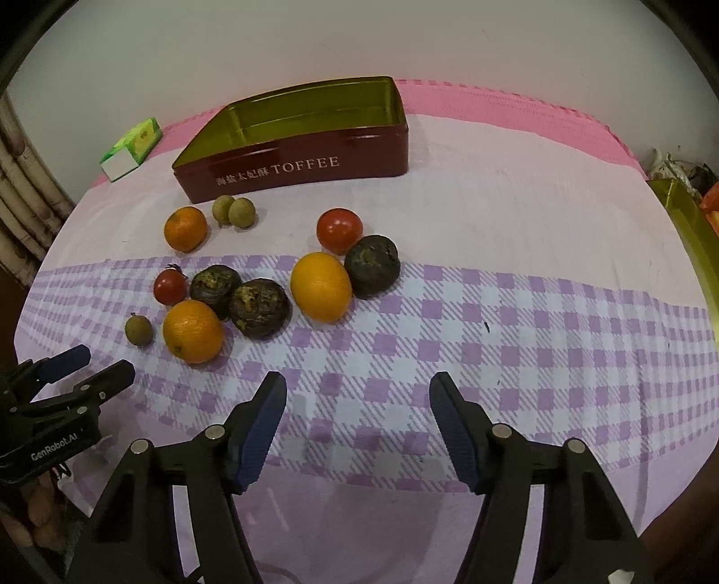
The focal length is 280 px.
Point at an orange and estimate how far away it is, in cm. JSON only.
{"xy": [320, 286], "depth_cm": 14.9}
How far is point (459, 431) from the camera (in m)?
0.081
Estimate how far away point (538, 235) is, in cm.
18.8
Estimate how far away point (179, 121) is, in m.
0.437
